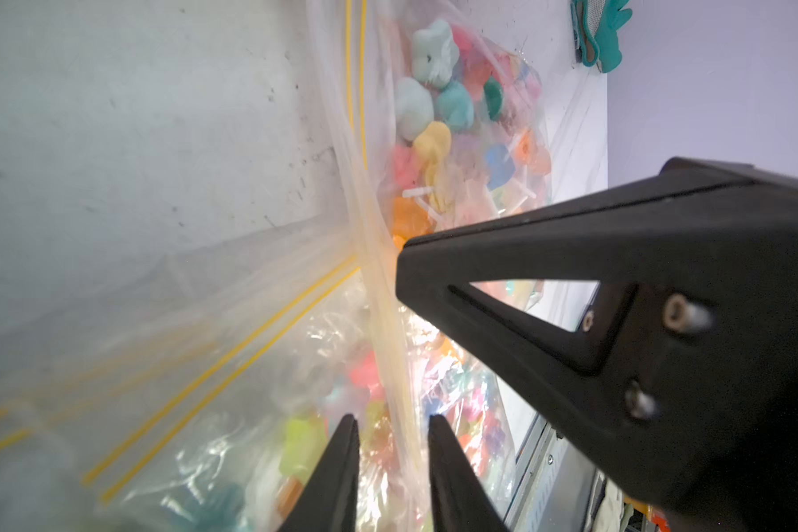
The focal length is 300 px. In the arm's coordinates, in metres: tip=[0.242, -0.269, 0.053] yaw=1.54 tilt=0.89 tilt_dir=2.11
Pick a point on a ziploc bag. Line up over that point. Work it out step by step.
Ziploc bag: at (433, 107)
Spot straight below the gripper: (340, 398)
Error right in the picture ≈ 0.042 m
Error up in the picture ≈ 0.114 m
Picture right, in the arm's axes = (cos(yaw), sin(yaw)) = (cos(1.54), sin(1.54)) = (0.031, 1.000)
Picture up, in the arm's axes = (-sin(yaw), cos(yaw)) = (-1.000, 0.031)
Move = error right * picture right + error up * picture up = 0.042 * (0.031, 1.000) + 0.114 * (-1.000, 0.031) = (-0.113, 0.046) m
Goal = tip + move = (0.242, -0.269) + (-0.113, 0.046) = (0.129, -0.223) m
Distance to move = sqrt((-0.113)^2 + 0.046^2) = 0.122 m
Lined up already (within 0.02 m)? 0.122 >= 0.02, so no
